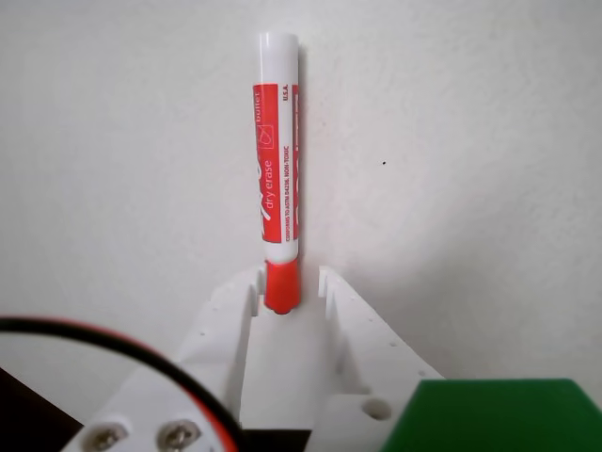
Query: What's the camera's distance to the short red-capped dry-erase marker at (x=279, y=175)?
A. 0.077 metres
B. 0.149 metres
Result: B
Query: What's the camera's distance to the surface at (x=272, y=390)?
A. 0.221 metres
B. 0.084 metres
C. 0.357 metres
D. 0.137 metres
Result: A
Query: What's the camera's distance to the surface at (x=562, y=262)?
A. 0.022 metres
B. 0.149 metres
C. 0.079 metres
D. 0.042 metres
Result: B
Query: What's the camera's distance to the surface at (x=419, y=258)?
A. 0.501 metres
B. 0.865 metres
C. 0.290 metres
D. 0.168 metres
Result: D
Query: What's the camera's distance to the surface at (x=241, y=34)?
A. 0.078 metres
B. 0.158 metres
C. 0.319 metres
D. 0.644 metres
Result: B
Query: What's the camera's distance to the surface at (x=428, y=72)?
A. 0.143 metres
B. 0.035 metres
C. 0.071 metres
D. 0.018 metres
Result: A
